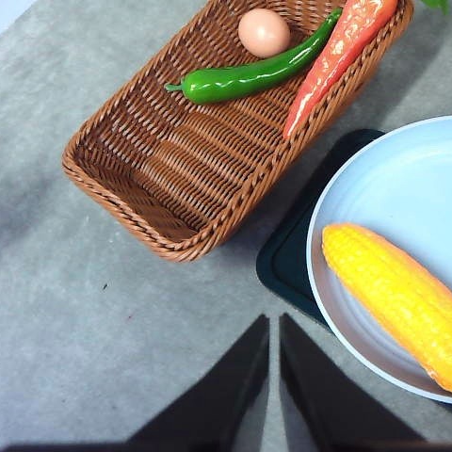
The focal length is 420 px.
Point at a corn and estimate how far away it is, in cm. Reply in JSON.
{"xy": [411, 304], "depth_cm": 25.0}
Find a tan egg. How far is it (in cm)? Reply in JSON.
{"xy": [265, 30], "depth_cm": 39.6}
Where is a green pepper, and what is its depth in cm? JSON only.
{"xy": [247, 77], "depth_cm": 39.2}
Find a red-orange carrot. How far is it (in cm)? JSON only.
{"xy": [339, 56], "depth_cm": 33.2}
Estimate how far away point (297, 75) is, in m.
0.41
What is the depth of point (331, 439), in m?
0.07
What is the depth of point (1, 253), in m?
0.43
